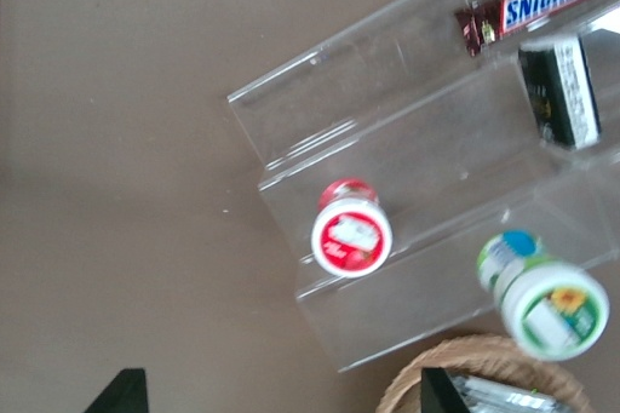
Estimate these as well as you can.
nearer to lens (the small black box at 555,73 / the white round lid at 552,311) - The white round lid.
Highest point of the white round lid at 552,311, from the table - 23.0 centimetres.
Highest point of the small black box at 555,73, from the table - 14.1 centimetres.
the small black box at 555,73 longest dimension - 7.9 centimetres.
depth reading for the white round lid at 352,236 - 32.3 centimetres.
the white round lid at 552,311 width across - 5.7 centimetres.
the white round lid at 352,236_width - 5.5 centimetres.
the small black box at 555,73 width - 4.2 centimetres.
